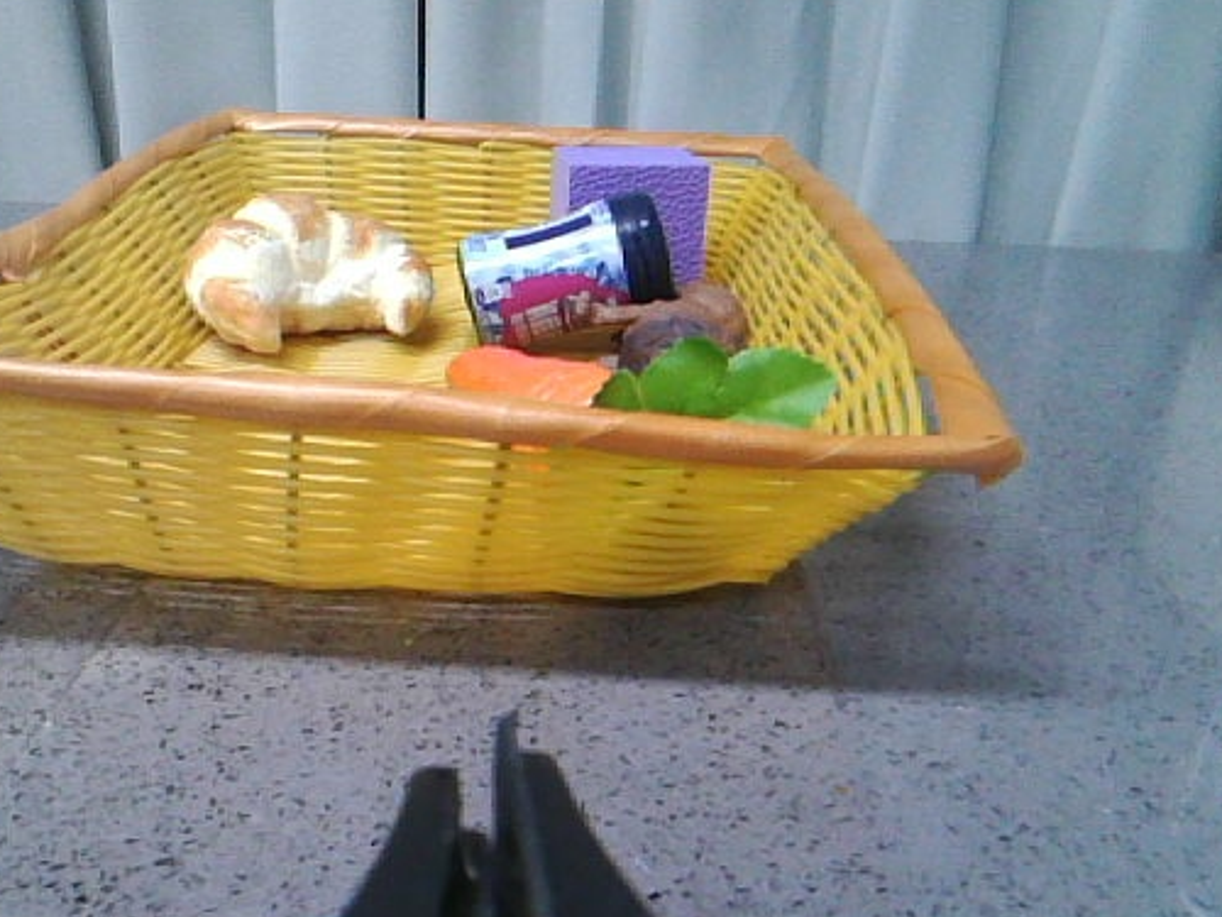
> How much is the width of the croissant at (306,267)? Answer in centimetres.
Width-wise, the croissant at (306,267) comes in at 5.7 centimetres.
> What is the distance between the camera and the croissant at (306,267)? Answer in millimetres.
The distance from the camera to the croissant at (306,267) is 478 millimetres.
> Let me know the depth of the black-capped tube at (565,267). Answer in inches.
The range from the camera to the black-capped tube at (565,267) is 17.8 inches.
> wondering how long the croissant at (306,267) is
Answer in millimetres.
In the real world, the longest dimension of the croissant at (306,267) is about 95 millimetres.
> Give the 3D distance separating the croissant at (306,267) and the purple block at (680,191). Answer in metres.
A string stretched from the croissant at (306,267) to the purple block at (680,191) would measure 0.156 metres.
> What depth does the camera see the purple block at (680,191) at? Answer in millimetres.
From the lens, the purple block at (680,191) is about 495 millimetres away.
